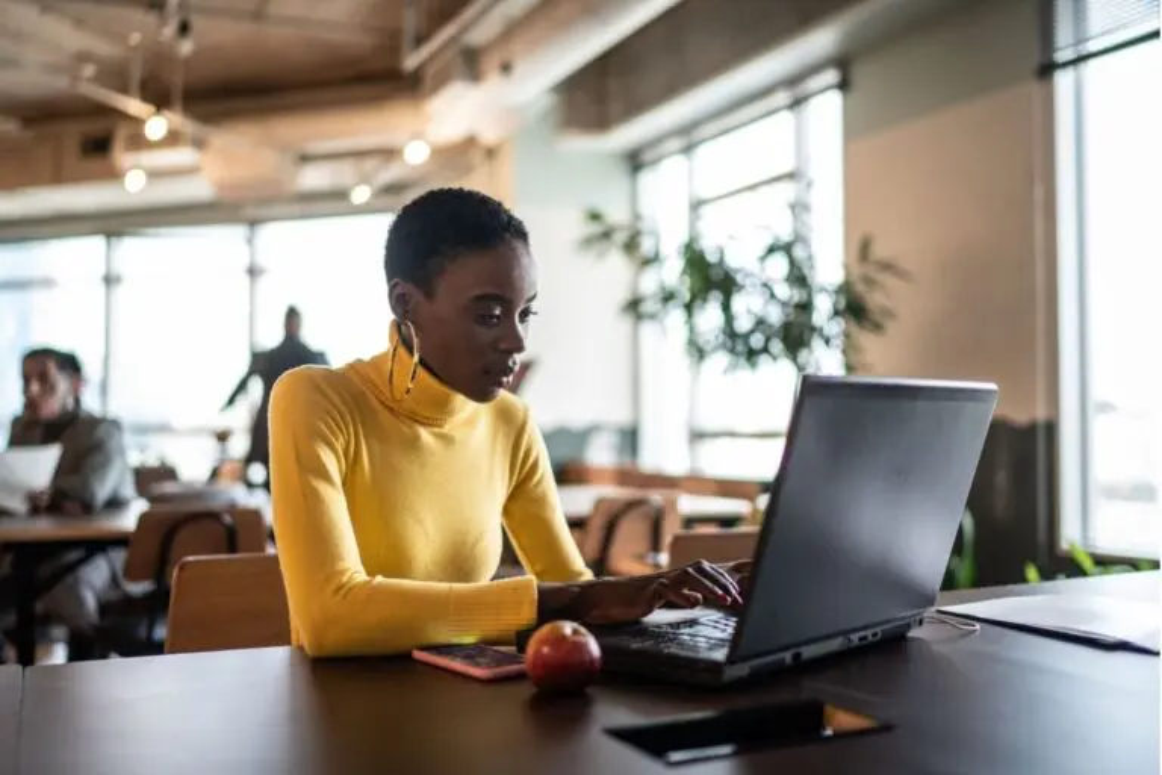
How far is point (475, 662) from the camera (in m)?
1.304
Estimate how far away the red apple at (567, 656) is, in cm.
117.3
